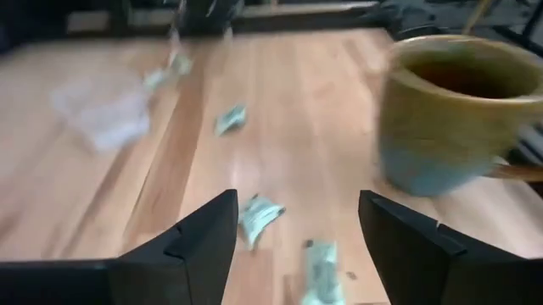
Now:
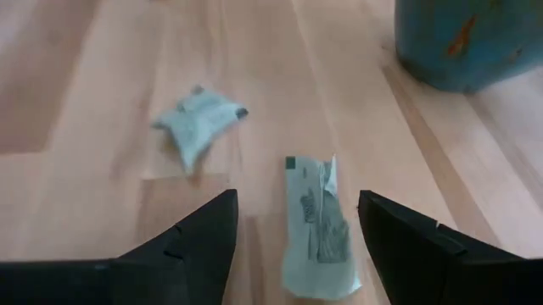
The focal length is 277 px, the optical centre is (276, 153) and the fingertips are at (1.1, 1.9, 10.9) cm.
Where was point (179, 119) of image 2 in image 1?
[246, 216]
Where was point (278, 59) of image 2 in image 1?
[304, 174]
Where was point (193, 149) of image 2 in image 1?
[253, 234]
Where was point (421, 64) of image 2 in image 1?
[396, 179]
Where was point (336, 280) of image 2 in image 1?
out of view
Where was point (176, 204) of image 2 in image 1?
[244, 267]
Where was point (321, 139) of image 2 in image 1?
[329, 229]
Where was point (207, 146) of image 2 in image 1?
[261, 232]
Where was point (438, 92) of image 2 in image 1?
[410, 196]
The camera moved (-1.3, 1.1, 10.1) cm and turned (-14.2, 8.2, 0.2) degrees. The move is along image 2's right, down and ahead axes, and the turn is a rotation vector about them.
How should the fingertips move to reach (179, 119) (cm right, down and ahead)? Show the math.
In image 1: (246, 216)
Lens distortion: small
Without the rotation = (246, 216) rotated by (14.2, -8.2, -0.2) degrees = (206, 147)
Parallax in y = 147 - 119 = 28 px
Pixels from centre = 147 - 153 = -6 px
Depth = (focal length × move down - pixels from centre × move ahead) / parallax = (277 × 1.1 - (-6) × 10.1) / 28 = (304.7 - (-60.6)) / 28 = 365.3 / 28 = 13.0 cm
Right of the camera = (x - centre x) × depth / focal length = (179 - 276) × 13.0 / 277 = -4.6 cm
Down from the camera = (y - centre y) × depth / focal length = (119 - 153) × 13.0 / 277 = -1.6 cm
From the fingertips = (right, down, depth) - fingertips = (-4.6, -1.6, 13.0) - (1.1, 1.9, 10.9) = (-5.7, -3.5, 2.1) cm
Is that point where the fingertips would close? no
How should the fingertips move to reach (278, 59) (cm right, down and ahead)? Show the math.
In image 1: (304, 174)
Lens distortion: small
Without the rotation = (304, 174) rotated by (14.2, -8.2, -0.2) degrees = (264, 105)
Parallax in y = 105 - 59 = 46 px
Pixels from centre = 105 - 153 = -48 px
Depth = (focal length × move down - pixels from centre × move ahead) / parallax = (277 × 1.1 - (-48) × 10.1) / 46 = (304.7 - (-484.8)) / 46 = 789.5 / 46 = 17.2 cm
Right of the camera = (x - centre x) × depth / focal length = (278 - 276) × 17.2 / 277 = 0.1 cm
Down from the camera = (y - centre y) × depth / focal length = (59 - 153) × 17.2 / 277 = -5.8 cm
From the fingertips = (right, down, depth) - fingertips = (0.1, -5.8, 17.2) - (1.1, 1.9, 10.9) = (-1.0, -7.7, 6.3) cm
Is that point where the fingertips would close? no
